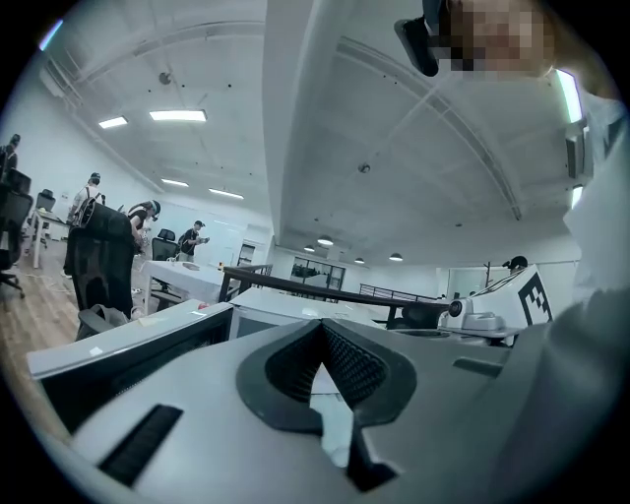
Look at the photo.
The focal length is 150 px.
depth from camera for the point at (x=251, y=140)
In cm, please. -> 258.7 cm.
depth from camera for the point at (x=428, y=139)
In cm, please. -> 173.7 cm.
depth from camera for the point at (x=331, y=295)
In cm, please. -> 112.5 cm.
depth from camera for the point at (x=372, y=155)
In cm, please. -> 239.6 cm.
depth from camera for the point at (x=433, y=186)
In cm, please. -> 260.0 cm.
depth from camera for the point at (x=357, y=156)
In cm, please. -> 250.4 cm.
